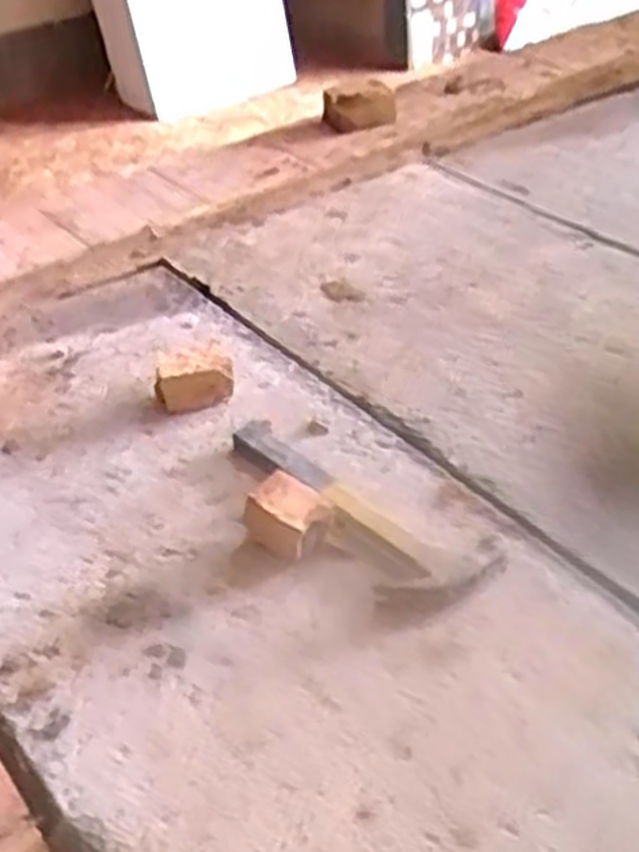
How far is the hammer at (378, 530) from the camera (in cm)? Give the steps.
Edge pixels: (232, 436), (493, 570)
Actual span parallel to the image plane ≈ 29.1 cm
Span in the image = √((493 - 232)² + (570 - 436)²) = 293 px
Focal length ≈ 980 px
Distance from the camera = focal length × actual span / span in the image = 980 × 29.1 / 293 = 97.3 cm
